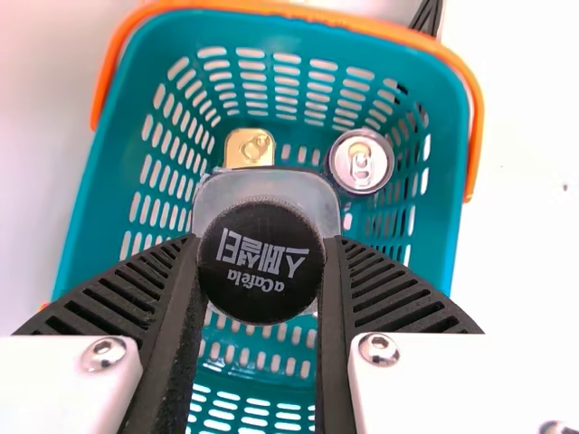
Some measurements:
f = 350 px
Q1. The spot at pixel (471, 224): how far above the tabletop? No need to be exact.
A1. 0.00 metres

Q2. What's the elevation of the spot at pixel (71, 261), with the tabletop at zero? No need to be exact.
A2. 0.06 metres

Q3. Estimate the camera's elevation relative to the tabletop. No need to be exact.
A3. 0.30 metres

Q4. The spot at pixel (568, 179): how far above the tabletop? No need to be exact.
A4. 0.00 metres

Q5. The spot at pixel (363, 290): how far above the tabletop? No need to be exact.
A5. 0.20 metres

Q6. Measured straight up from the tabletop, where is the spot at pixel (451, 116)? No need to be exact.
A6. 0.05 metres

